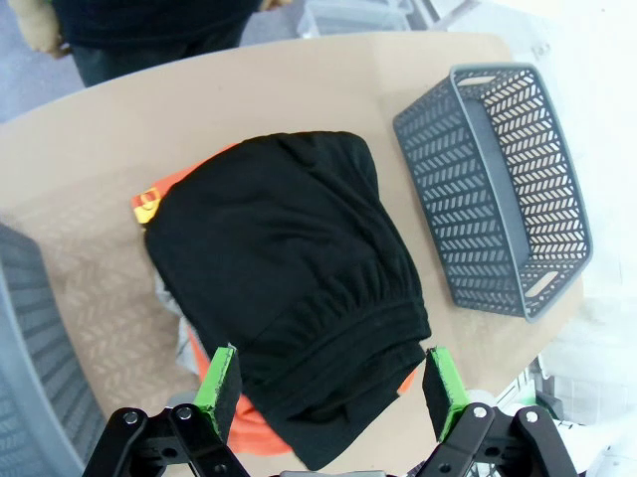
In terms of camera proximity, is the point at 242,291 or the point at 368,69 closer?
the point at 242,291

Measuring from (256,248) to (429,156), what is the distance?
7.12 inches

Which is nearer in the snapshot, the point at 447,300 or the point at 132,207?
the point at 132,207

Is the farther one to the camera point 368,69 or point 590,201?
point 590,201

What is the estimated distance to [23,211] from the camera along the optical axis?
0.833 feet

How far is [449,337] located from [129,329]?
357 mm

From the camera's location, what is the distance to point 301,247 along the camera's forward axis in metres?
0.248

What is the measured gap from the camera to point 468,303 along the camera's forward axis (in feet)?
1.204

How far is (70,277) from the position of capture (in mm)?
278

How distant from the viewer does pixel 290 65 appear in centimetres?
29.7

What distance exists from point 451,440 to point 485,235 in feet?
0.815

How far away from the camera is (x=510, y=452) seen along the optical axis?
8.9 centimetres

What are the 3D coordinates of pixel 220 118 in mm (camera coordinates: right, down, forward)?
(-83, -103, 291)

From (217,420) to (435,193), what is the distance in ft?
0.969

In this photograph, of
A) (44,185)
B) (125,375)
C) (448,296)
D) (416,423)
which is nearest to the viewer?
(44,185)

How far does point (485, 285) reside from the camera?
0.329 m

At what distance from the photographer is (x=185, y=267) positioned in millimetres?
233

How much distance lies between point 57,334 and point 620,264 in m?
0.837

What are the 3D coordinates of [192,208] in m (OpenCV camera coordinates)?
(-0.086, -0.021, 0.237)

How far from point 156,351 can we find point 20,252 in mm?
162

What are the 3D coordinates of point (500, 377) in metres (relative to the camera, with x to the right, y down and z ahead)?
(0.269, 0.204, 0.457)

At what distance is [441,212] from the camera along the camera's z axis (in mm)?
341

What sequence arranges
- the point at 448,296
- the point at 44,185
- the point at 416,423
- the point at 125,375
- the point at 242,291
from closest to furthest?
the point at 242,291 → the point at 44,185 → the point at 125,375 → the point at 448,296 → the point at 416,423
